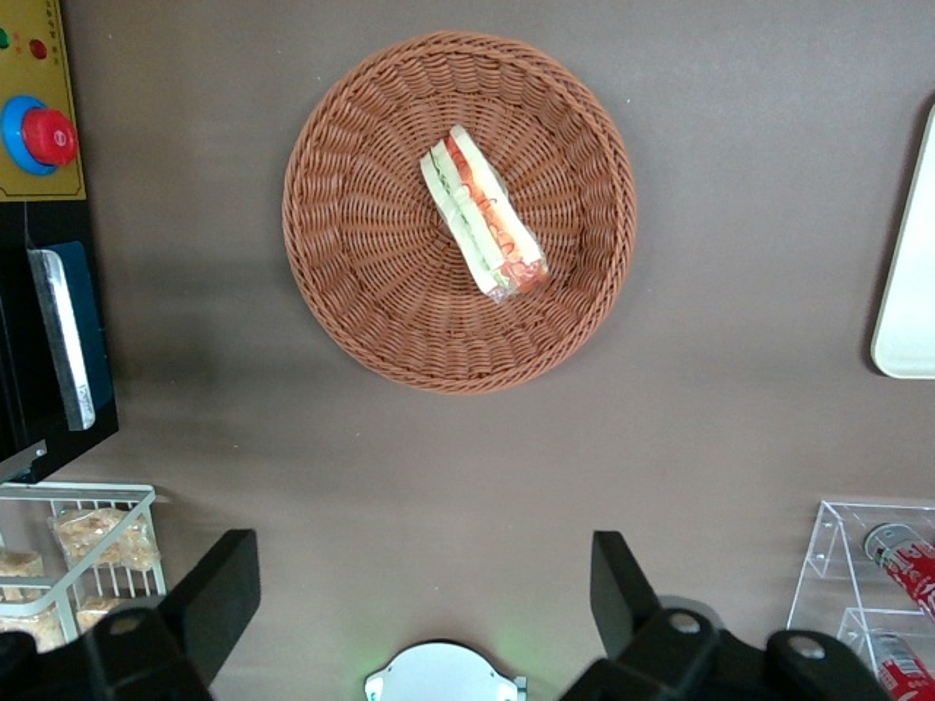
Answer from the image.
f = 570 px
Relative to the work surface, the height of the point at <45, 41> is 1.5 inches.
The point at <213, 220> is 0.0 inches above the work surface.
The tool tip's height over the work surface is 15.5 inches.
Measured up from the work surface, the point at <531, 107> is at 0.7 inches.
